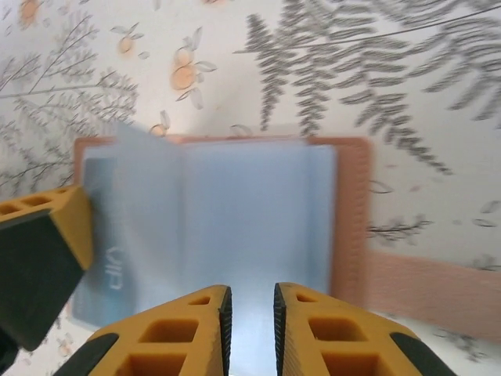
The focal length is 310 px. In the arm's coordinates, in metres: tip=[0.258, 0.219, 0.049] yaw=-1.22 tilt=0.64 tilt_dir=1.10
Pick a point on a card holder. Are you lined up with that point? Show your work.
Card holder: pixel (258, 211)
Spot straight below the gripper: (289, 272)
Offset right in the picture ≈ -0.012 m
Offset up in the picture ≈ 0.023 m
Picture right, in the arm's axes = (cos(yaw), sin(yaw)) = (cos(-1.22), sin(-1.22)) = (0.344, -0.939)
Picture up, in the arm's axes = (-sin(yaw), cos(yaw)) = (0.939, 0.344)
Move = offset right · picture right + offset up · picture up = -0.012 · (0.344, -0.939) + 0.023 · (0.939, 0.344) = (0.017, 0.019) m
Goal = tip + move = (0.258, 0.219) + (0.017, 0.019) = (0.275, 0.238) m
Length of the move = √(0.017² + 0.019²) = 0.025 m
Lined up (within 0.02 m)? 0.025 ≥ 0.02, so no
